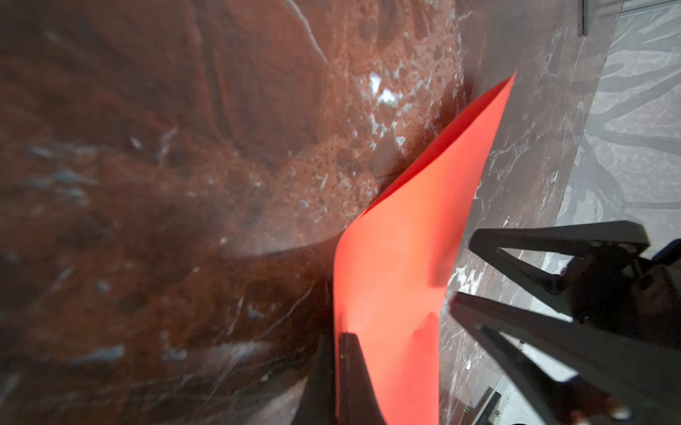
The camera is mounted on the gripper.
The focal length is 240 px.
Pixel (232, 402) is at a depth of 7.4 centimeters.
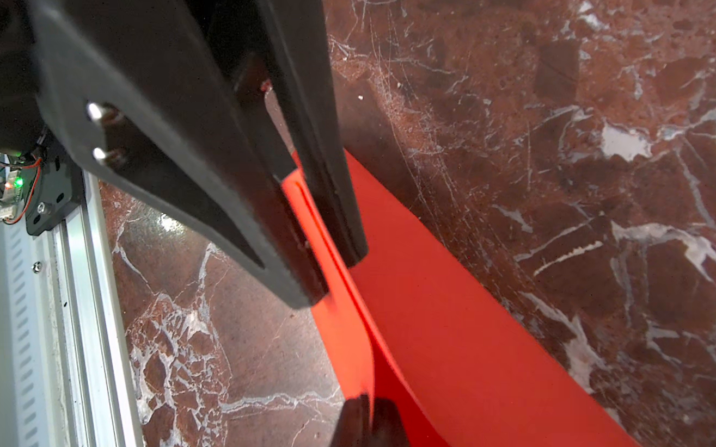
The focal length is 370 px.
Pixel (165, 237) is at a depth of 28.4 centimeters.
